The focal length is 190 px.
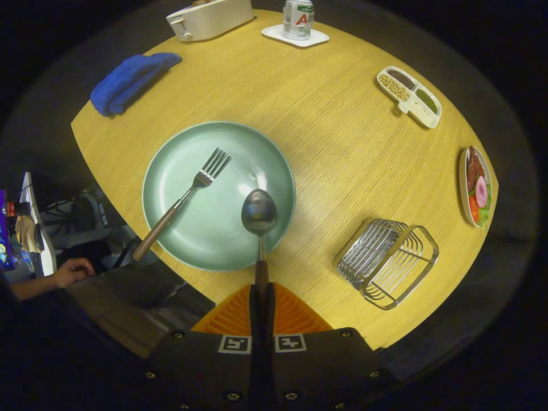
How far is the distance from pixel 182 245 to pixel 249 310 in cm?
18.2

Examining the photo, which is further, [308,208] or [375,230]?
[308,208]

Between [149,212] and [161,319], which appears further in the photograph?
[161,319]

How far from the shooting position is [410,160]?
249 mm

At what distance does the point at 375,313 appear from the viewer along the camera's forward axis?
0.836ft

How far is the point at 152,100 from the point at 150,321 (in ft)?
1.612

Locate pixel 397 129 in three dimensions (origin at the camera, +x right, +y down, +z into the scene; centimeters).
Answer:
(21.6, -15.4, 24.8)

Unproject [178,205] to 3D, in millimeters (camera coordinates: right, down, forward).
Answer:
(-125, -1, 226)

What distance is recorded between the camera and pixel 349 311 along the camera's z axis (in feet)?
0.836

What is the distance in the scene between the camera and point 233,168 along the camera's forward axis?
242 millimetres

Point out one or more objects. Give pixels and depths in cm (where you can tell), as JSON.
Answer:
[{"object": "toaster", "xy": [209, 17]}, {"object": "green plate", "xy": [169, 170], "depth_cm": 23.6}]

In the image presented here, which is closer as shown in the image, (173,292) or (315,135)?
(315,135)

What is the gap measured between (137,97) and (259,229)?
0.387m

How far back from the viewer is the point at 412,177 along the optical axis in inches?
9.82

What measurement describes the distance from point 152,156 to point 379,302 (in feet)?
1.591

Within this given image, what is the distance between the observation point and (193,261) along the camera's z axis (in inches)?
9.05

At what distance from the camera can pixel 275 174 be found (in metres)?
0.237

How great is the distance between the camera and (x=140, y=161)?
0.247m
